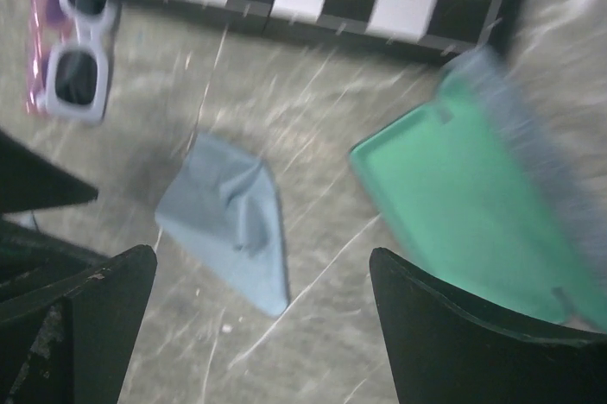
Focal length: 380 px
Is the light-blue cloth @ (x=218, y=211) positioned less than 4 inches from the arm's fingertips? True or false?

false

